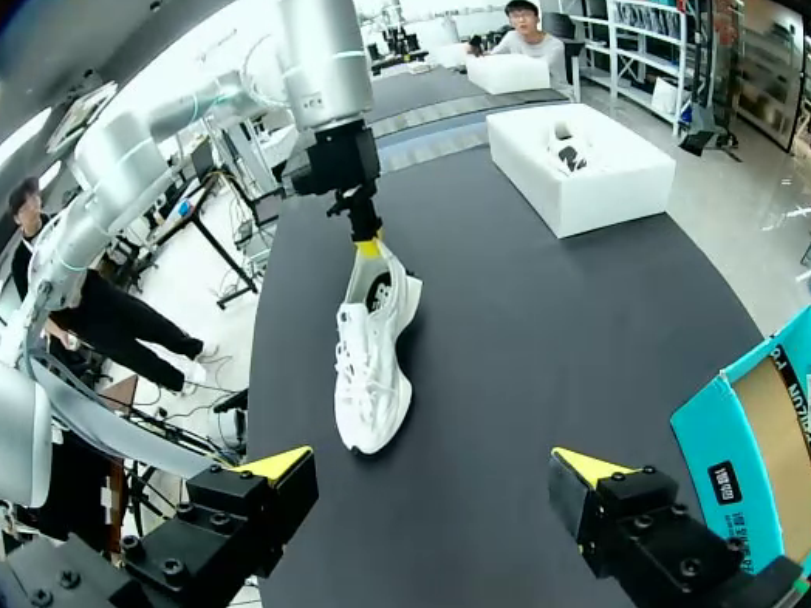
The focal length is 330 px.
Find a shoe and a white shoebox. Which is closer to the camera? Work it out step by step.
Shoe: at (373, 392), depth ≈ 40.7 cm
White shoebox: at (624, 180), depth ≈ 48.8 cm
Depths: 40.7 < 48.8
Closer to the camera: shoe
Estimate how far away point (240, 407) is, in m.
0.96
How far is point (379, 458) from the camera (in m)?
0.45
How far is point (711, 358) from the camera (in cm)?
39.3
